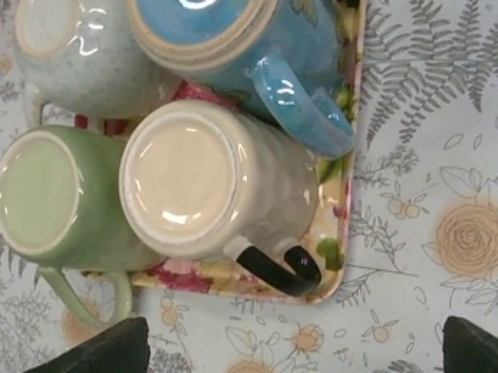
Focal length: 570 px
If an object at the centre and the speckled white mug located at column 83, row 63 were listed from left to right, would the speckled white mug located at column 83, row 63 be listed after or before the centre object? before
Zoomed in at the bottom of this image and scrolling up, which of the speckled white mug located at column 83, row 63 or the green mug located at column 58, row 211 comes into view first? the green mug
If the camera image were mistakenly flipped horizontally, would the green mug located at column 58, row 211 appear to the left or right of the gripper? right
